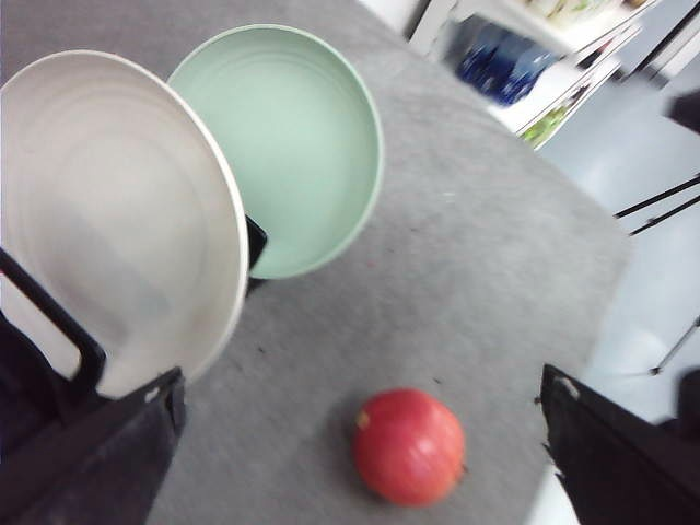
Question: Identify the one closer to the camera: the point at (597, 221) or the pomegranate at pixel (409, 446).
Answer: The pomegranate at pixel (409, 446), by the look of it.

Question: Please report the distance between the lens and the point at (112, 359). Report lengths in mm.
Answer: 338 millimetres or so.

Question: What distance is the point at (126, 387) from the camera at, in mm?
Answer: Around 323 millimetres.

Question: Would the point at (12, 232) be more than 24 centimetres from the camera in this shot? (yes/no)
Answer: Yes

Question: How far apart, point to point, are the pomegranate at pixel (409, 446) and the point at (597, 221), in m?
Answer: I'd say 0.599 metres.

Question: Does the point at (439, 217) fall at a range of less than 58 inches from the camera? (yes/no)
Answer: Yes

